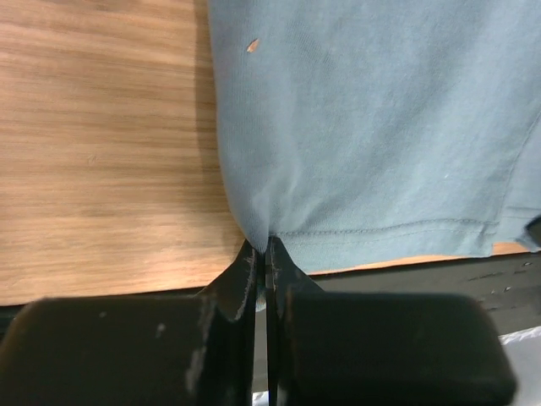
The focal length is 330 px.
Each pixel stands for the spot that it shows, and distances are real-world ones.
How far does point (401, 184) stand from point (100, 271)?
0.14 metres

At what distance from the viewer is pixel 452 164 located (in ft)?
0.53

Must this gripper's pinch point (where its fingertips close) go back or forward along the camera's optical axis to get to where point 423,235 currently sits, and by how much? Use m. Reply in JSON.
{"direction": "forward", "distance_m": 0.035}

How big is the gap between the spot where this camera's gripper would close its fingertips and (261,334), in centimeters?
6.6

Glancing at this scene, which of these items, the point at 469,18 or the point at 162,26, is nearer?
the point at 162,26

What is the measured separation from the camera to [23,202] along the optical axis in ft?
0.36

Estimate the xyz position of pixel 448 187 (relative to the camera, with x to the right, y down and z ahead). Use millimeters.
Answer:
(91, -9, 170)

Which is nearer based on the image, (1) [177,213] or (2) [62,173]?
(2) [62,173]

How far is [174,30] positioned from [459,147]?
0.14 metres

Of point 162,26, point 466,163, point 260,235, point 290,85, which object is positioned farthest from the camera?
point 466,163

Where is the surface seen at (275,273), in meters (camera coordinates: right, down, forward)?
(0.001, 0.021, 0.101)

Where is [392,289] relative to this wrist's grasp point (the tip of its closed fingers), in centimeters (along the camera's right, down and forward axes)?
(8.0, 3.6, 6.1)

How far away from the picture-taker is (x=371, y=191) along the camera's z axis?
153 millimetres

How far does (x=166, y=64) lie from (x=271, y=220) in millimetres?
74

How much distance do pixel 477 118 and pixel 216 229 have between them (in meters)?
0.13

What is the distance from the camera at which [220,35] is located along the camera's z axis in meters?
0.10

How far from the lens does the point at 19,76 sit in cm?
9.0

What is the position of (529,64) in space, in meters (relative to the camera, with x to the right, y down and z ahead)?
(0.111, -0.060, 0.141)

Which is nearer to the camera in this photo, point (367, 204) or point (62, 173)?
point (62, 173)

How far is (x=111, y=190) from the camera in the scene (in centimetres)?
11.7

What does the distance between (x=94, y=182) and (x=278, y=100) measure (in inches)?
2.74

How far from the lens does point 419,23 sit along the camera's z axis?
11.7cm

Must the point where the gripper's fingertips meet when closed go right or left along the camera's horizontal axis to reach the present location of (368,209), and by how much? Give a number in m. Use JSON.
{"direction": "right", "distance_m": 0.050}

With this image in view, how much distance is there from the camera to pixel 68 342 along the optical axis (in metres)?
0.03

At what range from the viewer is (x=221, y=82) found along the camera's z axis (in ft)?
0.35

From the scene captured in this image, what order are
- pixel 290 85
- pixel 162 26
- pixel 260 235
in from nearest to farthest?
pixel 162 26, pixel 290 85, pixel 260 235
